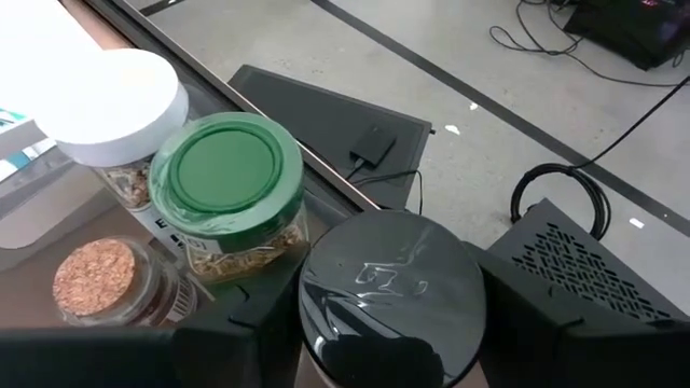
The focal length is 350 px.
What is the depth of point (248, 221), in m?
0.098
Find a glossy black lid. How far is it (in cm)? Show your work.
Position in the image: (394, 298)
Edge pixels: (299, 299), (485, 299)
Size in the image = 485 - 299 = 186 px
Physical size ~ 4.1 cm
Depth = focal length * physical size / size in the image = 350 * 4.1 / 186 = 7.7 cm
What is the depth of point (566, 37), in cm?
179.6
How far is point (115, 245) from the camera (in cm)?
14.2
